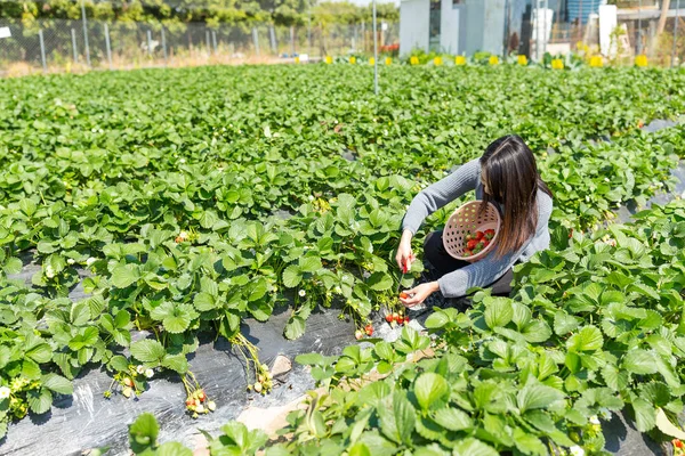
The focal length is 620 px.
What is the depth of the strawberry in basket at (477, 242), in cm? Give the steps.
Edges: (464, 245), (494, 236)
Actual span ≈ 15.2 cm
Span in pixels = √((494 - 464)² + (245 - 236)²) = 31 px
Distance = focal length · actual span / span in pixels = 620 · 15.2 / 31 = 304.0 cm
